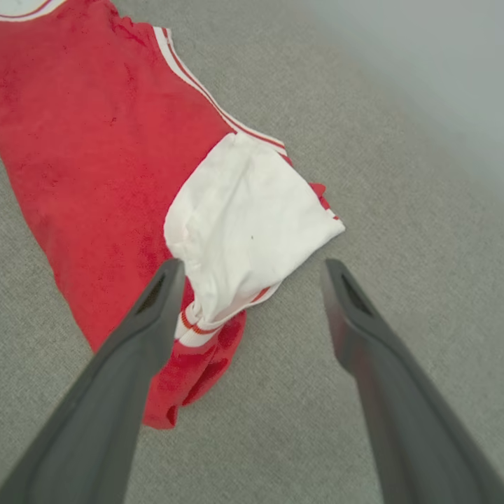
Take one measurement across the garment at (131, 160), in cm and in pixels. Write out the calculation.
Physical size ≈ 15.8 cm
Edge pixels: (32, 230), (215, 102)
Size in pixels = √((215 − 32)² + (230 − 102)²) = 223 px
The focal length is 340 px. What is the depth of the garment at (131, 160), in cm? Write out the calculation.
Depth = focal length × physical size ÷ size in pixels = 340 × 15.8 ÷ 223 = 24.1 cm
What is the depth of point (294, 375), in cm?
23.7
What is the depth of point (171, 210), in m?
0.209
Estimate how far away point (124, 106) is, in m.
0.235
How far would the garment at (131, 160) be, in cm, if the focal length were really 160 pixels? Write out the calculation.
Depth = focal length × physical size ÷ size in pixels = 160 × 15.8 ÷ 223 = 11.3 cm
